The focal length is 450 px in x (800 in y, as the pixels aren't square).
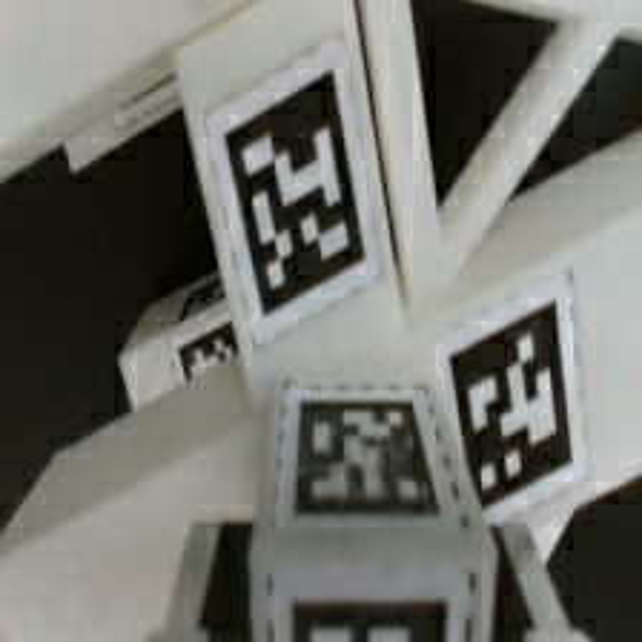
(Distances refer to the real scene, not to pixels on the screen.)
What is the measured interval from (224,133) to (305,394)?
0.092ft

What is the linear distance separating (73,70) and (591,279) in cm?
8.8

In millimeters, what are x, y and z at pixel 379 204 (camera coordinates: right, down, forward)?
(9, -10, 76)

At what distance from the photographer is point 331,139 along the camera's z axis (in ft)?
0.24

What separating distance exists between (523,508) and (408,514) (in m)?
0.04

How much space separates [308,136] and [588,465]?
62 millimetres

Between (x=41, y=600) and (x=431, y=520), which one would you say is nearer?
(x=431, y=520)

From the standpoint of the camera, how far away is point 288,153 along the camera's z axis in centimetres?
7.4

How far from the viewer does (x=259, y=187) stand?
75mm

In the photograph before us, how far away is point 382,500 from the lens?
0.06 metres

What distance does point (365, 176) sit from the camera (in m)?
0.07

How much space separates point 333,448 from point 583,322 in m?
0.05

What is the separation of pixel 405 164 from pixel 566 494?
46 mm

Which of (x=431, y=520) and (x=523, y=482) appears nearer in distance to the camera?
(x=431, y=520)

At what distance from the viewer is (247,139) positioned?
0.07 m

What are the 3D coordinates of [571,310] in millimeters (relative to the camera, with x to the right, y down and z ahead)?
(43, 0, 80)

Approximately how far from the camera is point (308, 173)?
0.246 feet

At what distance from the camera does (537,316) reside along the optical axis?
0.08m

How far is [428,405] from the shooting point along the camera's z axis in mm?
77

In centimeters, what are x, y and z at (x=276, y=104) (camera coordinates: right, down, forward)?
(-0.8, -1.9, 7.3)
